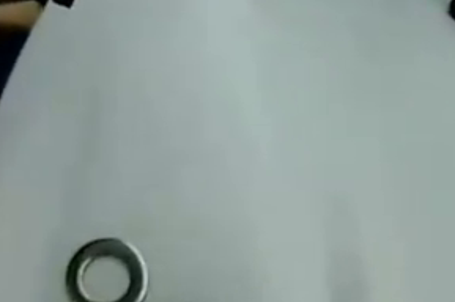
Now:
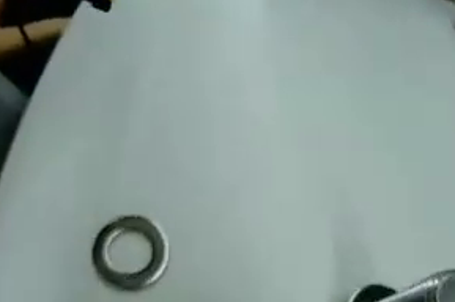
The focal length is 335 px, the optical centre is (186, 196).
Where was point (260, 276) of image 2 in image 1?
[248, 299]
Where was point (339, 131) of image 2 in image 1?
[330, 131]
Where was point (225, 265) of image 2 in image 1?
[210, 289]
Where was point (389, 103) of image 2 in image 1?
[382, 97]
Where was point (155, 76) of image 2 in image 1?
[128, 77]
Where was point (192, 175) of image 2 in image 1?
[171, 188]
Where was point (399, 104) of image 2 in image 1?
[392, 99]
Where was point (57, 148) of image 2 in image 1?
[25, 163]
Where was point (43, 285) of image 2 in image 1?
out of view
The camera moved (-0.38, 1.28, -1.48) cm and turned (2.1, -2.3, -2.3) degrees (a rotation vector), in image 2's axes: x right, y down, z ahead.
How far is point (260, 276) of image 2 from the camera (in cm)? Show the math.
Same point in image 1: (248, 299)
Lens distortion: too large to triangulate
Depth ≈ 14.4 cm
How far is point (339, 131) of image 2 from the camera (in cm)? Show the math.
Same point in image 1: (330, 131)
Lens distortion: too large to triangulate
Depth ≈ 18.2 cm
